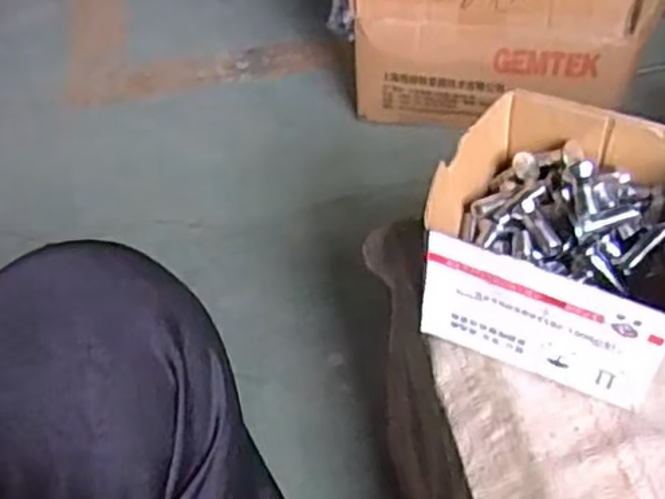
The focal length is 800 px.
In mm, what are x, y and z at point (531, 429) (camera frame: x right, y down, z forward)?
(106, 96, 426)

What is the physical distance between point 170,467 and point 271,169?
2.543 feet

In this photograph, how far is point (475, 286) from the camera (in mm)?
427

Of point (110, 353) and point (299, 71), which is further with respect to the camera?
point (299, 71)

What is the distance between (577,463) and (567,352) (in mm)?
57

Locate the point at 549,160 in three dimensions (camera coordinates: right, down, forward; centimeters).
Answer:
(13.7, -5.7, 51.0)

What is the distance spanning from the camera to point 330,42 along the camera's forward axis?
1.30 m

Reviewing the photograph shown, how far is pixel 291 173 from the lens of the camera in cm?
109.6

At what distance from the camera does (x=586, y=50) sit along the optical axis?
3.283 feet

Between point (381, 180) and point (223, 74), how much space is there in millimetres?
399

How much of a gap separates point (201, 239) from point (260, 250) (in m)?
0.08

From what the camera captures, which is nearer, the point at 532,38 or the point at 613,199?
the point at 613,199

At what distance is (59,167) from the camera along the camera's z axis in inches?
44.12

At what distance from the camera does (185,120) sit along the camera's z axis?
1201mm

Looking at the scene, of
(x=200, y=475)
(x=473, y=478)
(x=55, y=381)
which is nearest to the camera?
(x=55, y=381)

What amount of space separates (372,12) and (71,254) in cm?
74.6

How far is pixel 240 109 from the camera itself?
122.3 centimetres

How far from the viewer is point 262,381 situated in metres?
0.84

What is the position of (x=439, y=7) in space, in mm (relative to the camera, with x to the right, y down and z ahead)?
(133, -302, 1002)

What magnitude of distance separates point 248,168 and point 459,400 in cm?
71.0

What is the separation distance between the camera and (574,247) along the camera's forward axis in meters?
0.46

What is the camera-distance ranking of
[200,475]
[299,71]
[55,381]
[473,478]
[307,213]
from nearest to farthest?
[55,381]
[200,475]
[473,478]
[307,213]
[299,71]

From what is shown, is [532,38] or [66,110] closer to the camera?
[532,38]
